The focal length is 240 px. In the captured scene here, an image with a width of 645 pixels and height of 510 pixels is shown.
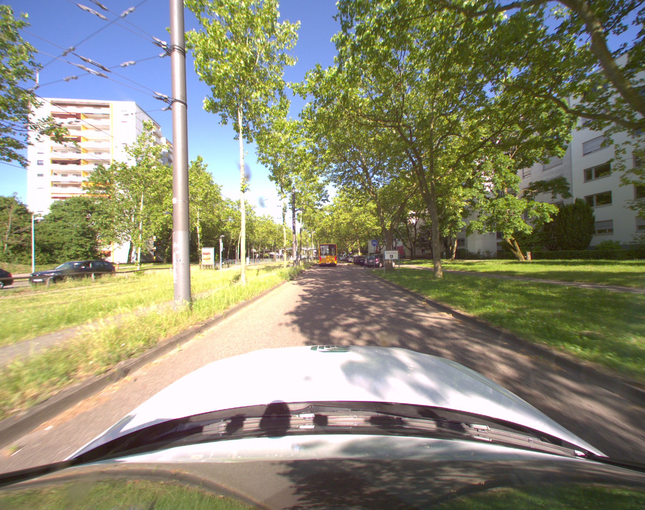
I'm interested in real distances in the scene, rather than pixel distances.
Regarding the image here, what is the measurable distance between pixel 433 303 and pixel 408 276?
5.99 meters

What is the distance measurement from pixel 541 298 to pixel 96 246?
2124 inches

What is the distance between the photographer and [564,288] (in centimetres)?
836

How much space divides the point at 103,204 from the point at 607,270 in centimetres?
6241

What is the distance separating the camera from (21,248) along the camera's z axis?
30.8 m

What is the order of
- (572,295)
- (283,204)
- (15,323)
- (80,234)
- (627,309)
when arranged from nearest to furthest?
(15,323) < (627,309) < (572,295) < (283,204) < (80,234)

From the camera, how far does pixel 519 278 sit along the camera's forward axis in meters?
12.2

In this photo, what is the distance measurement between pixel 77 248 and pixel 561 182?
201 ft

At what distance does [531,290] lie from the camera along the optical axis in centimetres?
803

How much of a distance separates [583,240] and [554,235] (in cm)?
438

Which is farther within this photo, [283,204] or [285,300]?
[283,204]

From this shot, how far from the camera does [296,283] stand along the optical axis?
13139mm

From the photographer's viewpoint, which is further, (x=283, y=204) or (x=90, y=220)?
(x=90, y=220)

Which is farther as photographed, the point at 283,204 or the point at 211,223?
the point at 211,223

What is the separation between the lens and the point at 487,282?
34.5ft

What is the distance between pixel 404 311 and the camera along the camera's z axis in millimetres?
6401

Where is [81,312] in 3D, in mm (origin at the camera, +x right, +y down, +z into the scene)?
(-6062, 1446, 5973)

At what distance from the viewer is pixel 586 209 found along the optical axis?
2211 centimetres

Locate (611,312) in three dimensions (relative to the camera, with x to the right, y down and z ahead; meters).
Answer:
(6.01, 1.23, 5.09)

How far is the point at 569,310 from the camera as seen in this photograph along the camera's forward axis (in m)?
5.45

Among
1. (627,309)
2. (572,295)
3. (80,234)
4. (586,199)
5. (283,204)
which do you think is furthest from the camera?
(80,234)

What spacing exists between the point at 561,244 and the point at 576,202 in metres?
4.07

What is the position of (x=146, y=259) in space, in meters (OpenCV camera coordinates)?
(-47.57, 1.53, 63.65)
